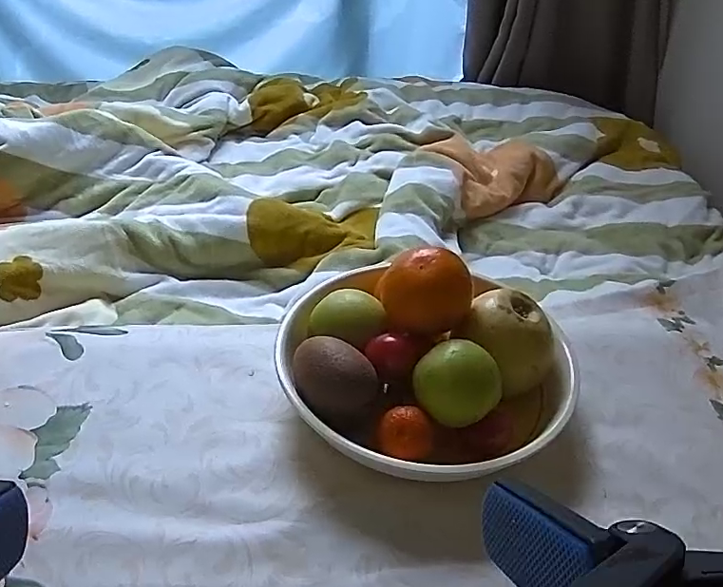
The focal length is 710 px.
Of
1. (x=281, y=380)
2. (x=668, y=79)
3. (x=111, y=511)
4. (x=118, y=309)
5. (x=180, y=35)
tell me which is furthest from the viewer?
(x=180, y=35)

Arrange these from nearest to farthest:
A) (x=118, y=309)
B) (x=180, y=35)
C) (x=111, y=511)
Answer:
1. (x=111, y=511)
2. (x=118, y=309)
3. (x=180, y=35)

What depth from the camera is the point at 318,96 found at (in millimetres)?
1328

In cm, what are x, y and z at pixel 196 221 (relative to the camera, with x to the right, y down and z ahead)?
(-20.8, -9.2, 88.3)

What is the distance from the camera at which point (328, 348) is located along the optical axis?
419mm

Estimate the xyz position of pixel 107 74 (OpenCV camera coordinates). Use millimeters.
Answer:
(-582, -524, 1540)

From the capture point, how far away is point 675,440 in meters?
0.45

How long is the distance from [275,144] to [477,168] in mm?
347

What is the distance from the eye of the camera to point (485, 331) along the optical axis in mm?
436

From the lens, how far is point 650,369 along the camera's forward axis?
0.50 m

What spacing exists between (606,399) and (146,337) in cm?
33.3

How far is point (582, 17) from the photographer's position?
146.6 cm

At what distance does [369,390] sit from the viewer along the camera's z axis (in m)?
0.41

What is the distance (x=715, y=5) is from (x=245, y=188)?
3.236ft

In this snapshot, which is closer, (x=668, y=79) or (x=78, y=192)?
(x=78, y=192)

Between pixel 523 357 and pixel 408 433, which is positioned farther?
pixel 523 357

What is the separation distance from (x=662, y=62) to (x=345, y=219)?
3.034 feet

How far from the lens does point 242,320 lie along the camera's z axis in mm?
795

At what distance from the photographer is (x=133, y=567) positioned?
34.7cm

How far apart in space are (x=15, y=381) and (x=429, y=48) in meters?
1.43

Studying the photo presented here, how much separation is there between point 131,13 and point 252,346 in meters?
1.27

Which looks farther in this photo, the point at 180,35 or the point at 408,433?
the point at 180,35

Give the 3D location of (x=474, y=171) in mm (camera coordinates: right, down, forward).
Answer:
(173, -184, 1057)
